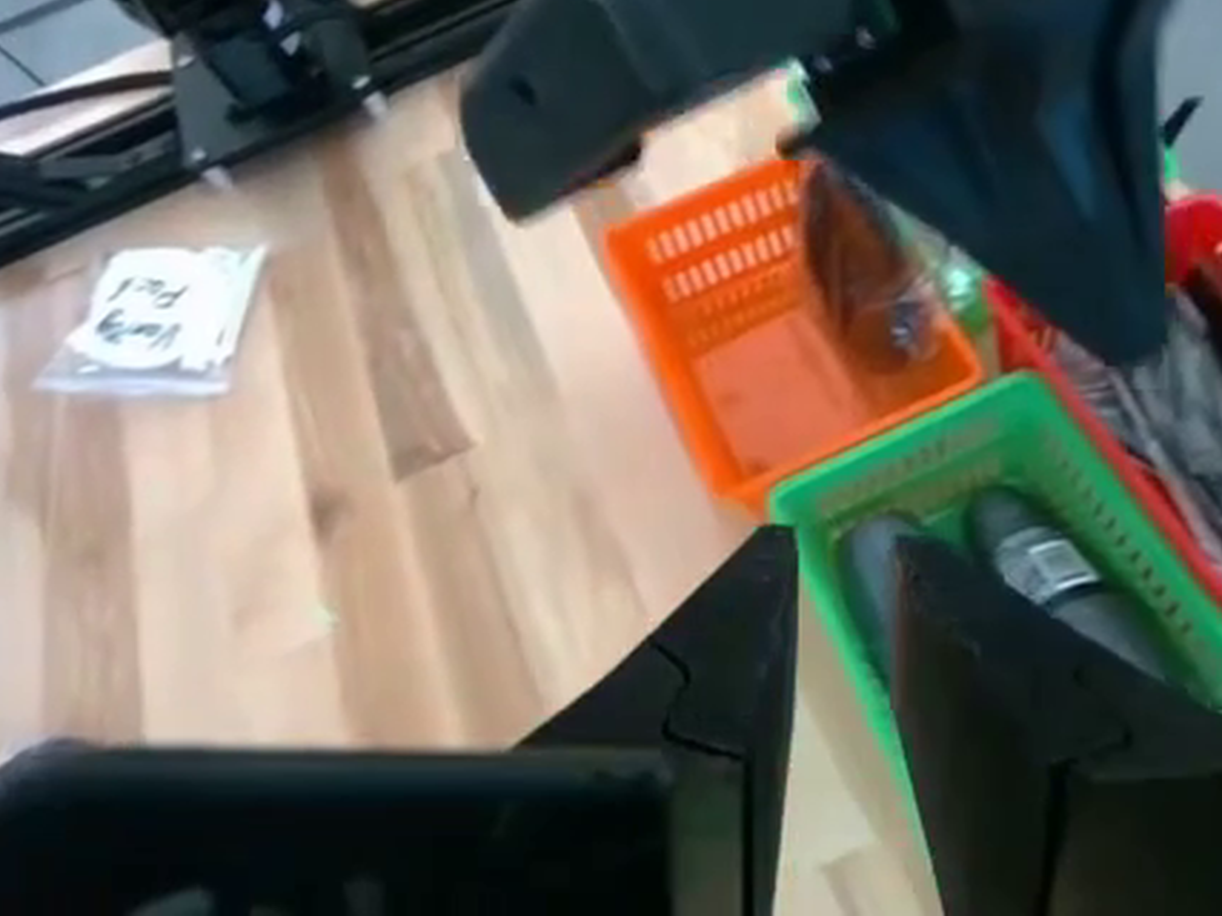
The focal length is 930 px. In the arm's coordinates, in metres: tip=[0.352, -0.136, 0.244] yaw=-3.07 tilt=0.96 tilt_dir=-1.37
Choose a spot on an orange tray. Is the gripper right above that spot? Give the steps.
Orange tray: at (774, 405)
Going straight down, the gripper lands at: (908, 860)
Gap right in the picture ≈ -0.045 m
Gap up in the picture ≈ 0.188 m
Picture right, in the arm's axes = (cos(yaw), sin(yaw)) = (cos(-3.07), sin(-3.07)) = (-0.997, -0.072)
Picture up, in the arm's axes = (-sin(yaw), cos(yaw)) = (0.072, -0.997)
Move = gap right × picture right + gap up × picture up = -0.045 × (-0.997, -0.072) + 0.188 × (0.072, -0.997) = (0.058, -0.184) m
New position = tip + move = (0.352, -0.136) + (0.058, -0.184) = (0.410, -0.320) m
Length of the move = √(0.058² + (-0.184)²) = 0.193 m
Lined up (within 0.02 m)? 0.193 ≥ 0.02, so no
